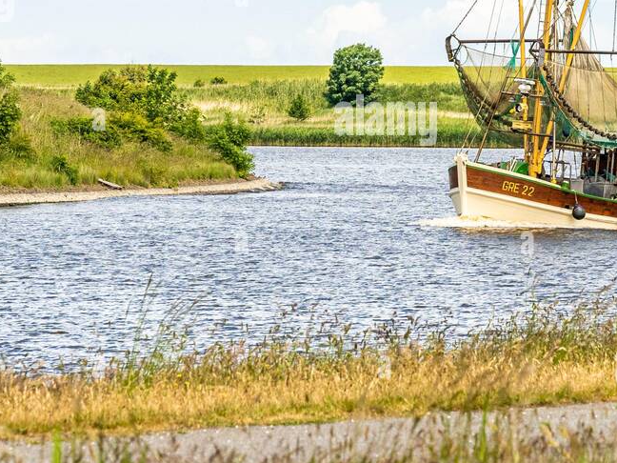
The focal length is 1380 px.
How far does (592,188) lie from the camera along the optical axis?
60033 millimetres

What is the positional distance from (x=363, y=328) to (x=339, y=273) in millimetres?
12334

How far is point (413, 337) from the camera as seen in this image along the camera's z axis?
2866 cm

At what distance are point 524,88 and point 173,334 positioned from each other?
42.0m

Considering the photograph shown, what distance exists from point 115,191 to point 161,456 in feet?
214

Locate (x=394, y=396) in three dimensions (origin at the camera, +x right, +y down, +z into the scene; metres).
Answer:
(1.01, 1.92, 16.14)

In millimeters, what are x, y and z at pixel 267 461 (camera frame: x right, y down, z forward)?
(-341, 1914, 11659)

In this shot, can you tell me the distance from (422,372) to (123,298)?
19.7 m

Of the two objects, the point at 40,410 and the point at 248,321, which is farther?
the point at 248,321

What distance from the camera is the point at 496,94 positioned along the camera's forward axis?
212 feet

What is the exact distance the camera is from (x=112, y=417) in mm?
15177

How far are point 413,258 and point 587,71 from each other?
63.9 feet

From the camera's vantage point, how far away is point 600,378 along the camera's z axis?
1740 centimetres

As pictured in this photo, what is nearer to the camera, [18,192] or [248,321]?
[248,321]

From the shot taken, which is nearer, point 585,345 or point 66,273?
point 585,345

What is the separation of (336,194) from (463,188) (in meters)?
20.3

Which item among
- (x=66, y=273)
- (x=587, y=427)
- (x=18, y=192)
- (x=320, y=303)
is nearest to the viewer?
(x=587, y=427)

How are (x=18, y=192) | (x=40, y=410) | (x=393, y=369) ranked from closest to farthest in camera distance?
(x=40, y=410) < (x=393, y=369) < (x=18, y=192)

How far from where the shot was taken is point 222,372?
19.2 m

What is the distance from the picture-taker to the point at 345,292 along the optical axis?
37.7m

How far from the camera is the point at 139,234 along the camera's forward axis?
55185 mm

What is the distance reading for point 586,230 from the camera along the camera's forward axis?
195 feet

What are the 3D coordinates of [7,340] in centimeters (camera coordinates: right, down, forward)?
(-627, 226, 2935)
